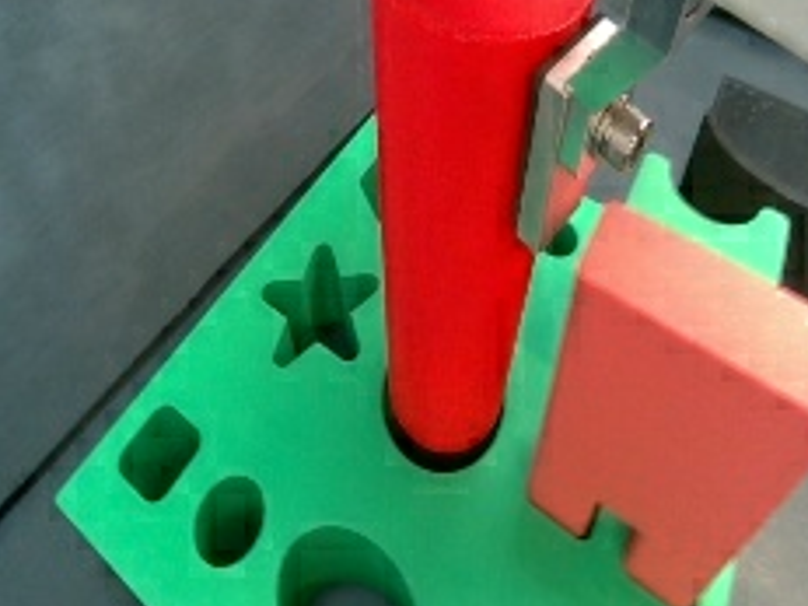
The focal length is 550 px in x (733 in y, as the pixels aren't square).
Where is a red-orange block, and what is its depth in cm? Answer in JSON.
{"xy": [694, 394], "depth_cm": 13.5}
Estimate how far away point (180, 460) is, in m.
0.252
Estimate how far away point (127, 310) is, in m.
0.298
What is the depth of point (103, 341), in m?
0.289
